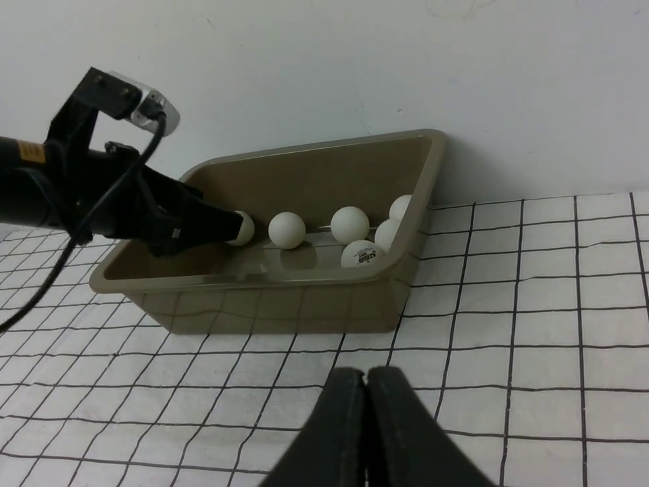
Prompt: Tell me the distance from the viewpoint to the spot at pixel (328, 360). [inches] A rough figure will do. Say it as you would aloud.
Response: twenty inches

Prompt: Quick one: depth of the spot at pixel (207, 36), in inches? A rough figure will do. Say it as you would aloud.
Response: twenty-four inches

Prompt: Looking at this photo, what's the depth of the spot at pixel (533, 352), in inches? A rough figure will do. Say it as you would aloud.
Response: eighteen inches

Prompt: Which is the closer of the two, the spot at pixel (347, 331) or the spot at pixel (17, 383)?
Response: the spot at pixel (347, 331)

